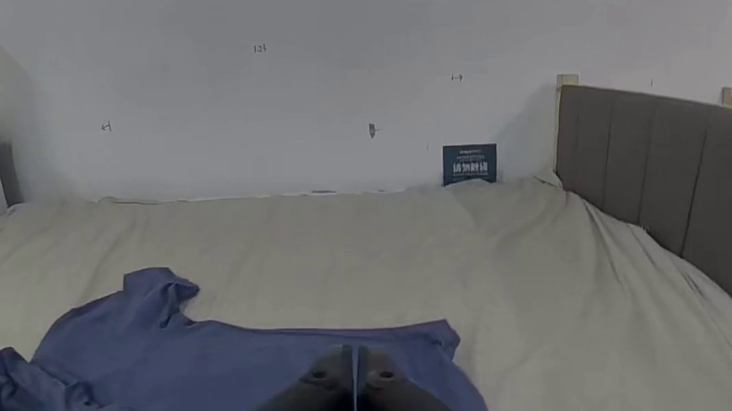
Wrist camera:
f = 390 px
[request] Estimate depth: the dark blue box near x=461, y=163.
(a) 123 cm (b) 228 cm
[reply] a
